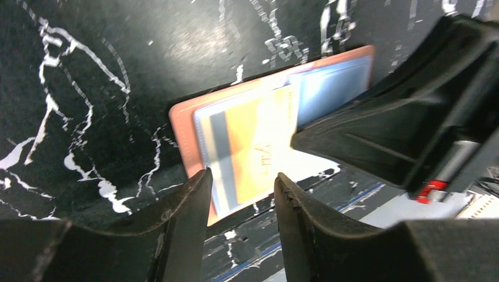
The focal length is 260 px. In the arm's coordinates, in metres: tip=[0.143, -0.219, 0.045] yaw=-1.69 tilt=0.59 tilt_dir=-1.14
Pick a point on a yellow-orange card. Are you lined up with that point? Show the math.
Yellow-orange card: pixel (254, 147)
Going straight down, the gripper lands at: (220, 149)
Gap right in the image ≈ 0.027 m
Gap up in the image ≈ -0.006 m
Image right, in the arm's axes = (cos(yaw), sin(yaw)) = (cos(-1.69), sin(-1.69)) = (-0.119, -0.993)
Image up, in the arm's axes = (-sin(yaw), cos(yaw)) = (0.993, -0.119)
Move = gap right · image right + gap up · image up = 0.027 · (-0.119, -0.993) + (-0.006) · (0.993, -0.119) = (-0.009, -0.026) m
New position = tip + move = (0.143, -0.219) + (-0.009, -0.026) = (0.134, -0.245) m
Length of the move = √((-0.009)² + (-0.026)²) = 0.028 m
Lined up (within 0.02 m)? 0.028 ≥ 0.02, so no
